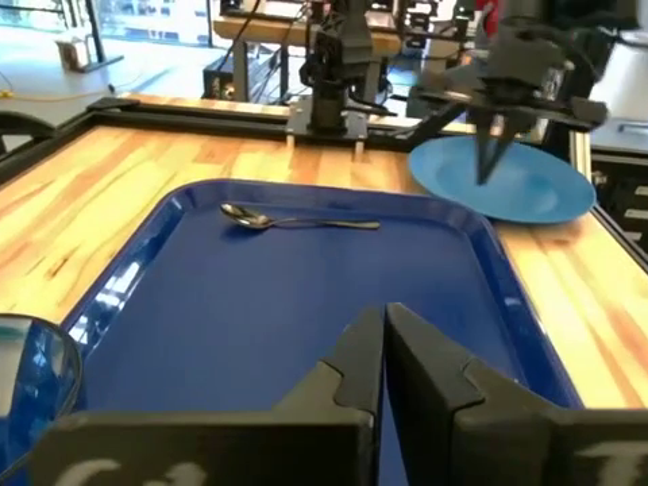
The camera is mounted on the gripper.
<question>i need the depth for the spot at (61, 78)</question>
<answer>361.4 cm</answer>
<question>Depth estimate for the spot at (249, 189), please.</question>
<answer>49.9 cm</answer>
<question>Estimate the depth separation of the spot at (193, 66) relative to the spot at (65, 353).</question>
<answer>397.1 cm</answer>
